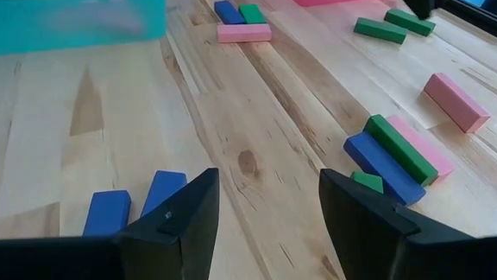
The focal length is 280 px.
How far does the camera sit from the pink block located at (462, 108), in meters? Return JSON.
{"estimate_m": 0.298}
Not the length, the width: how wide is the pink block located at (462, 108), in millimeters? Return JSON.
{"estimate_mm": 26}
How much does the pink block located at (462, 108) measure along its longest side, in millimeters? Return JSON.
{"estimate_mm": 76}
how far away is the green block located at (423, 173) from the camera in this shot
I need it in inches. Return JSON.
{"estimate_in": 9.1}
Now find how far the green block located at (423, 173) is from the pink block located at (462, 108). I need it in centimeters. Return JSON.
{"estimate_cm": 12.3}
